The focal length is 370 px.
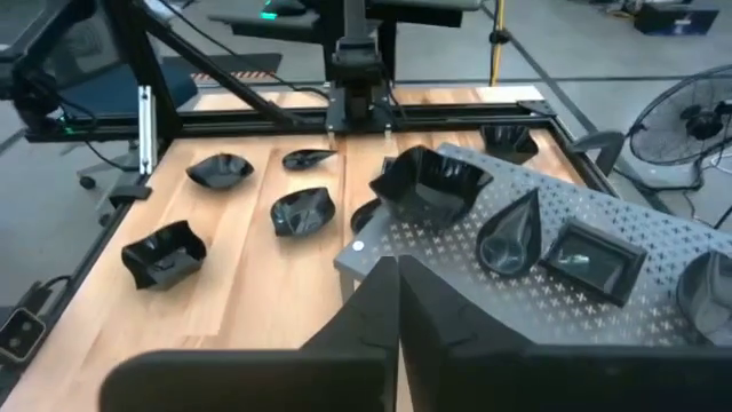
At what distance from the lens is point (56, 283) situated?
17.84 inches

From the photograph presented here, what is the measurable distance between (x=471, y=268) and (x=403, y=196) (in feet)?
0.281

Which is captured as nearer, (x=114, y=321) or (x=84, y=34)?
(x=114, y=321)

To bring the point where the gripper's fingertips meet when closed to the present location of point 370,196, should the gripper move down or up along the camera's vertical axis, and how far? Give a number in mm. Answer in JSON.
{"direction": "up", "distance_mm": 37}

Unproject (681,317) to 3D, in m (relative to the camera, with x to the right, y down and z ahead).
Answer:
(0.226, 0.077, 0.262)

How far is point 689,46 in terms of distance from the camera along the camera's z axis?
308.7 cm

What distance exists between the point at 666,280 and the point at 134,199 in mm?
669

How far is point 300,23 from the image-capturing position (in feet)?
3.308

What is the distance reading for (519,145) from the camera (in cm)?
65.1

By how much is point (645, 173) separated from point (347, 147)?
1906mm

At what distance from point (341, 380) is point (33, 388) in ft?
1.652

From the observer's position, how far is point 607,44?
124.92 inches

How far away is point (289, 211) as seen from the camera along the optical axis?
1.725 feet

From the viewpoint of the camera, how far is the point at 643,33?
333.0 cm

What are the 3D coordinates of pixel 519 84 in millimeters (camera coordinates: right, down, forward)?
(1132, -896, 2674)

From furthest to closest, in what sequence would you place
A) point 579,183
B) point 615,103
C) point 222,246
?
point 615,103 > point 579,183 > point 222,246

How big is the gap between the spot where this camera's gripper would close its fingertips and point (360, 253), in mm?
214

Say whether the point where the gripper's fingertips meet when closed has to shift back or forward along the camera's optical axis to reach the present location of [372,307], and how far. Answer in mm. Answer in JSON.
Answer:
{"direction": "back", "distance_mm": 38}

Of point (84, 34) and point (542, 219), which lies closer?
point (542, 219)

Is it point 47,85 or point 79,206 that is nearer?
point 47,85

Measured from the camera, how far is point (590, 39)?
3247 millimetres

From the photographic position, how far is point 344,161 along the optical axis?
64.4 centimetres

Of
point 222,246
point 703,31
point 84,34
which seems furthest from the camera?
point 703,31

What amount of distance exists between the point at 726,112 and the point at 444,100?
1.553 meters

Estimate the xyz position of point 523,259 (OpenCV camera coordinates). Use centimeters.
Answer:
(13.0, 4.1, 30.0)

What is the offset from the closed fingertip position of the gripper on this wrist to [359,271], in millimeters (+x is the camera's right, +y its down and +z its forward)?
(-13, 34, 201)

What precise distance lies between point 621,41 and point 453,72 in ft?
5.591
